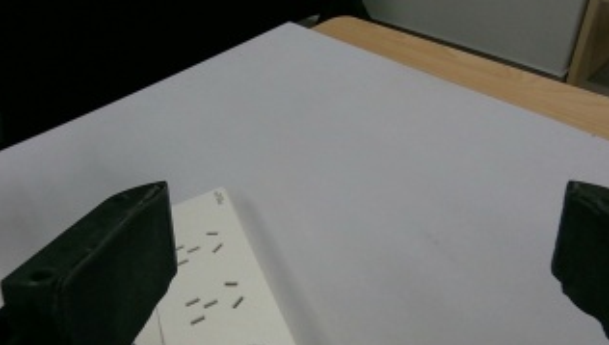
Can you tell how much farther the camera is from the surface at (363, 51) than from the surface at (288, 301) (inches)? Answer: 9.1
hey which is further back, the surface at (380, 62) or the surface at (330, 305) Answer: surface at (380, 62)
Estimate the true distance between the surface at (380, 62) and the surface at (189, 238). In inches, please. Answer: 11.6
quick q: the surface at (189, 238) farther from cam than the surface at (397, 47)? Return a boolean. Answer: False
Estimate the distance from the camera to the surface at (525, 245). In inches, please. Answer: 10.2
How far would I have to move to get from the surface at (288, 301) to the surface at (363, 51) in a straight line (inches)? Answer: 13.0
Can you estimate how far the surface at (330, 305) is from the surface at (525, 245) (inches)? Answer: 5.1
